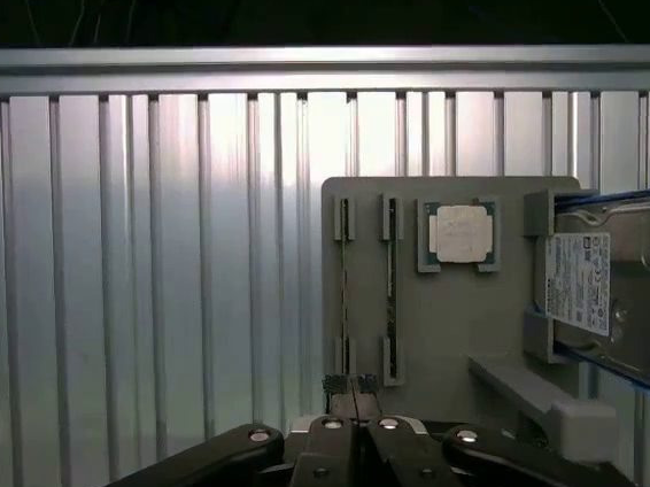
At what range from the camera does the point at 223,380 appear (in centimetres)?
36.3

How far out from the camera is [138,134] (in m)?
0.362

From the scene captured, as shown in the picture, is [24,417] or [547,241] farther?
[24,417]

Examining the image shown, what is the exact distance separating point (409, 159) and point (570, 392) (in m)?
0.229

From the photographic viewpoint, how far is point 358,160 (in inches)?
14.43

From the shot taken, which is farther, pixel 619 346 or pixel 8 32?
pixel 8 32

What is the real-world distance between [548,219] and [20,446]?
0.449m

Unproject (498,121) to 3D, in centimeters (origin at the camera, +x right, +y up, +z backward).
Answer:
(14.2, 10.0, -37.0)

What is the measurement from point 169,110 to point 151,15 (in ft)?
3.279

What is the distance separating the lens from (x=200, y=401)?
14.29 inches

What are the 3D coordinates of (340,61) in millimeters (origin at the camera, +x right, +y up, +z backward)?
(12, 146, -363)

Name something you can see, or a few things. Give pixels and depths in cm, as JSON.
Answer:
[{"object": "ram", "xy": [392, 291], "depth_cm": 35.1}, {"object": "grey holder", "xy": [448, 335], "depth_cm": 36.0}]

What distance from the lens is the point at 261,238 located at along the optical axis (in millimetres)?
364

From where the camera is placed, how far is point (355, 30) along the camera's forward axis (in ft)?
3.759

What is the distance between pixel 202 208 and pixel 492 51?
0.875 feet

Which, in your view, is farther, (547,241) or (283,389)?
(283,389)

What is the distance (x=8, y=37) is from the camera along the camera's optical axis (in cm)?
119.6

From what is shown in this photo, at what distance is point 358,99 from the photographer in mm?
366
